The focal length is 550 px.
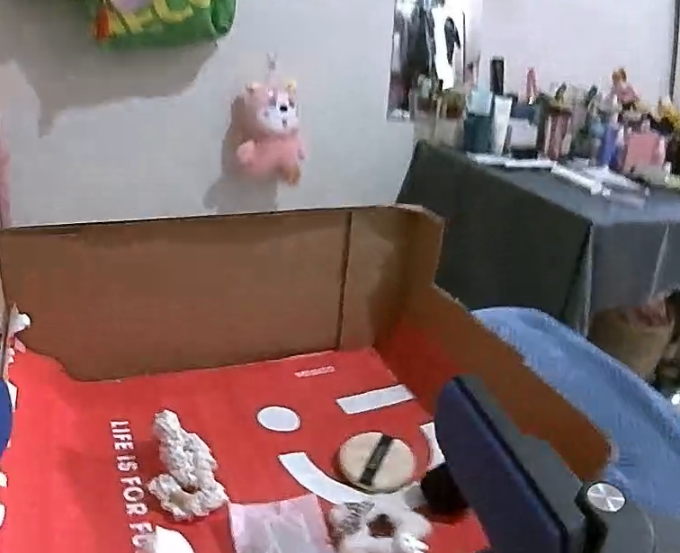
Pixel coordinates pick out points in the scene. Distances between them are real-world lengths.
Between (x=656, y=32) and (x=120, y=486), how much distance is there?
7.303 feet

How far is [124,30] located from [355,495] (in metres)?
0.993

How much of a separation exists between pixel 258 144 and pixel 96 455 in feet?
3.308

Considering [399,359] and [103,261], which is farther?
[399,359]

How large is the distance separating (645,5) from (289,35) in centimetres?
141.8

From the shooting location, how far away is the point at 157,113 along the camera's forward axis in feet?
3.929

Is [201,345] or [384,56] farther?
[384,56]

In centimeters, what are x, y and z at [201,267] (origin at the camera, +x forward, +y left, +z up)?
(41.4, 10.5, 0.7)

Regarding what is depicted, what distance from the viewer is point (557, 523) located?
0.247 feet

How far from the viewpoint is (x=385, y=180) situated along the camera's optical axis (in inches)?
59.41

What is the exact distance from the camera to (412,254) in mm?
495

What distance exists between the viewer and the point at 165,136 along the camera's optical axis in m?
1.228

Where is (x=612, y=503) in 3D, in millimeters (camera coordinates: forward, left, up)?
(76, -45, -36)

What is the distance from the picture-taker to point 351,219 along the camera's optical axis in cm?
45.4

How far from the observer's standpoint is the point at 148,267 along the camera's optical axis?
394 millimetres

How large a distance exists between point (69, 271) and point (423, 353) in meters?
0.301

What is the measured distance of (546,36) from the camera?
1538mm

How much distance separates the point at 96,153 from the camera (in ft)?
3.857

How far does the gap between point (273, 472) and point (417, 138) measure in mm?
1276

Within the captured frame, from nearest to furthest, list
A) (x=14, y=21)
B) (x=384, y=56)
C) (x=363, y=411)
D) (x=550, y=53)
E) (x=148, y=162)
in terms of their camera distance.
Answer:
(x=363, y=411), (x=14, y=21), (x=148, y=162), (x=384, y=56), (x=550, y=53)

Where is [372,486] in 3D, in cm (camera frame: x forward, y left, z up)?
(34.5, -2.6, -13.7)

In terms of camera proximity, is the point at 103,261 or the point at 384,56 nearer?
the point at 103,261

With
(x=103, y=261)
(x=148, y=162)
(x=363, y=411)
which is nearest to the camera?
(x=103, y=261)
